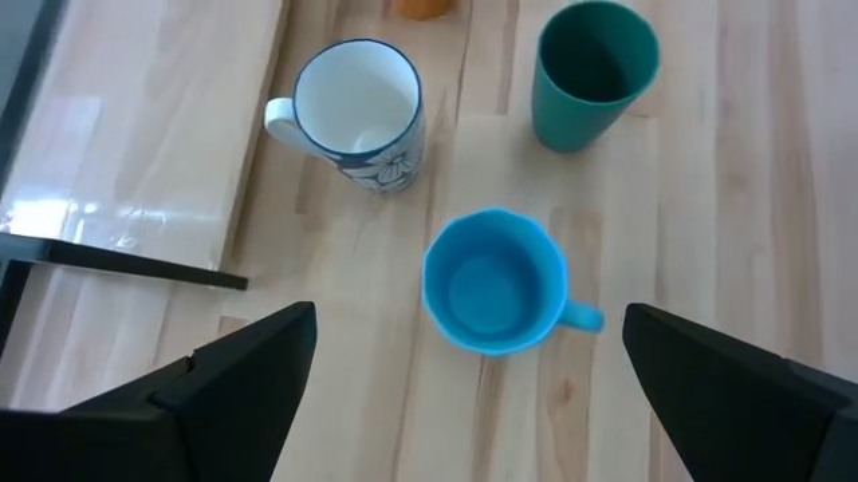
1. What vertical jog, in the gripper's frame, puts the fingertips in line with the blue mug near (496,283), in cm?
down 9.2 centimeters
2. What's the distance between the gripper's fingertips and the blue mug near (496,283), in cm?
24.3 centimeters
